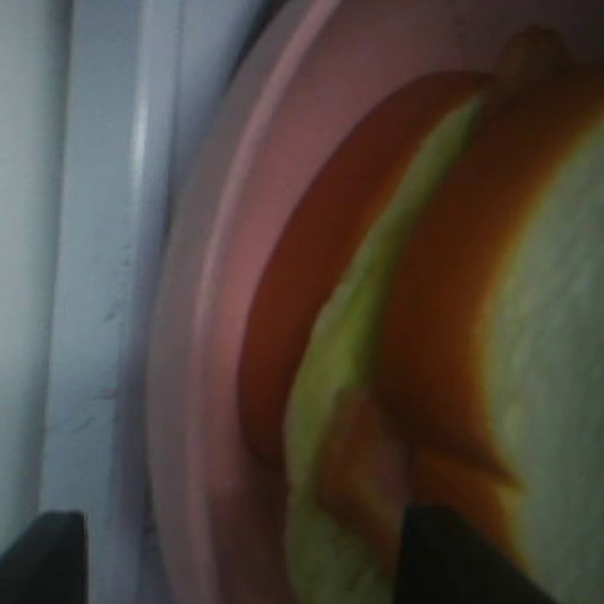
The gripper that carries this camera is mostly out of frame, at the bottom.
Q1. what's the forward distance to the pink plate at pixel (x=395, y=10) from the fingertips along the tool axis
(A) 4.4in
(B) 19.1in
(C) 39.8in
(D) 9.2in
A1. A

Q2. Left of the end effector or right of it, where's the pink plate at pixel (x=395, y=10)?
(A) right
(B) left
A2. A

